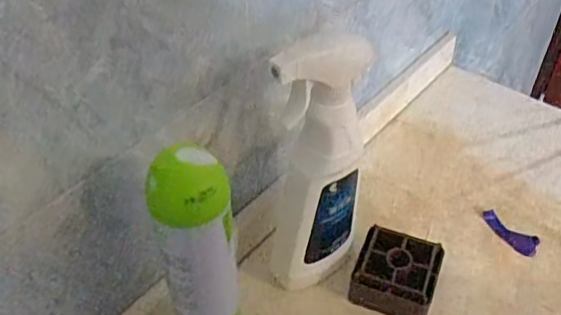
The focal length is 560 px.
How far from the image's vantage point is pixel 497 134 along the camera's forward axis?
30.49 inches

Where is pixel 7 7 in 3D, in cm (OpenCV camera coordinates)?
(-13.9, -7.7, 29.6)

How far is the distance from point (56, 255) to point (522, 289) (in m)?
0.44

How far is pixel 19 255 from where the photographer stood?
375 mm

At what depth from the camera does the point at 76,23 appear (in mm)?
330

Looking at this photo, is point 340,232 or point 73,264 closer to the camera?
point 73,264

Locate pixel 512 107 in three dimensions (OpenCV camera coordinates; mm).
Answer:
(345, -75, 817)

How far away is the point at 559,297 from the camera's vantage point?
56.2cm

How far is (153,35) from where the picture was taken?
14.97 inches

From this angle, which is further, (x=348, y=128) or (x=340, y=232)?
(x=340, y=232)

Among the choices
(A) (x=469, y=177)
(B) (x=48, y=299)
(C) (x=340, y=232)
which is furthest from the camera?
(A) (x=469, y=177)

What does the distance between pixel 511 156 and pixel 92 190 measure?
0.55m

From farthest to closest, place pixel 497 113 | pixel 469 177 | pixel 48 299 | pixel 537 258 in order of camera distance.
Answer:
pixel 497 113, pixel 469 177, pixel 537 258, pixel 48 299

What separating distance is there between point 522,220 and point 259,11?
397 mm

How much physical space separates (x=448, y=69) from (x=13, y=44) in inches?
27.28

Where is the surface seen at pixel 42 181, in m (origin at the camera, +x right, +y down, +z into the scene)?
(-0.148, 0.015, 0.363)

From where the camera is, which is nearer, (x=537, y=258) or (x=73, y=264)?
(x=73, y=264)

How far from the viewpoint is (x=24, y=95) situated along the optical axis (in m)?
0.33

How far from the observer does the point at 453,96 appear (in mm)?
832

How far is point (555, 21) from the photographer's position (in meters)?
1.47

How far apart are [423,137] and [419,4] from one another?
0.18 meters

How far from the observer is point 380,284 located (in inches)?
21.02

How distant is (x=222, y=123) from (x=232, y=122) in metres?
0.01
